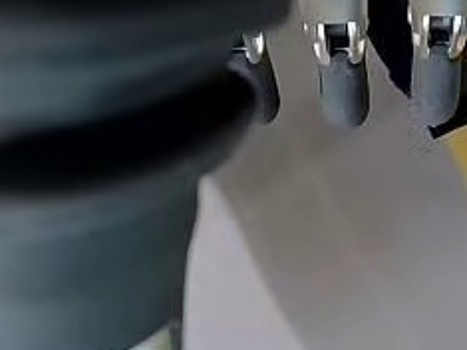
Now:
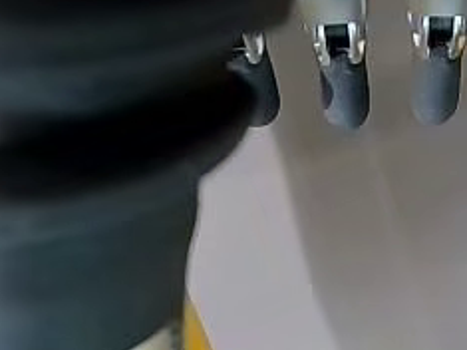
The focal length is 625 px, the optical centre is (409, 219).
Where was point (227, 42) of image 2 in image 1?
on the gripper
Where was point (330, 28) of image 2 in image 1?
on the gripper
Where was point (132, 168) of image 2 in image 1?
on the gripper
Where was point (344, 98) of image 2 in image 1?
on the gripper
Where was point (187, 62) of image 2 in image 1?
on the gripper
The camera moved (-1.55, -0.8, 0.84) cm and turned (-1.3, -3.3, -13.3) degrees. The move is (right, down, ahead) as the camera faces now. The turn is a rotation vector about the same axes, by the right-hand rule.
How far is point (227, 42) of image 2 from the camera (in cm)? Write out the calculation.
Match in image 1: it moves with the camera, so can't triangulate
Depth ≈ 5.8 cm
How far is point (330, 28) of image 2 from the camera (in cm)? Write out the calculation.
Match in image 1: it moves with the camera, so can't triangulate
Depth ≈ 16.0 cm
